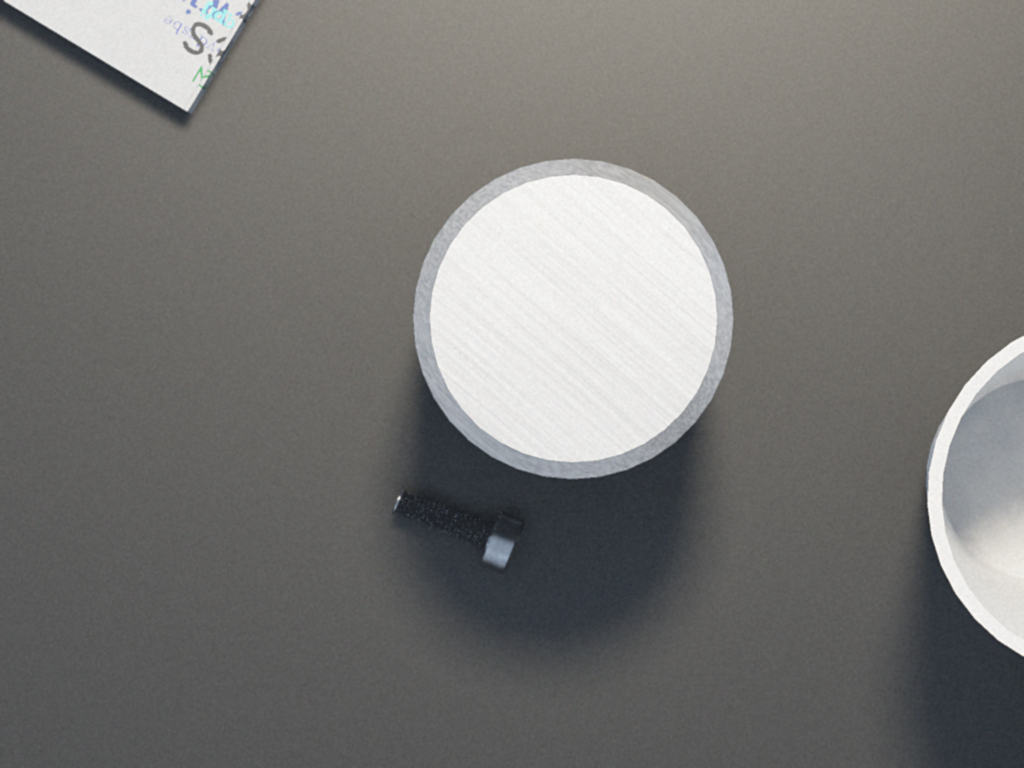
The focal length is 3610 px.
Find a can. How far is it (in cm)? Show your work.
Location: (573, 318)
Opposite edges: (460, 206), (685, 431)
Size in the image = √((685 - 460)² + (431 - 206)²) = 318 px
Actual size ≈ 7.3 cm
Depth = focal length · actual size / size in the image = 3610 · 7.3 / 318 = 82.9 cm
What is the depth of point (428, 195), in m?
0.942
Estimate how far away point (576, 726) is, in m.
0.943
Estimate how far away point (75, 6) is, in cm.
92.9
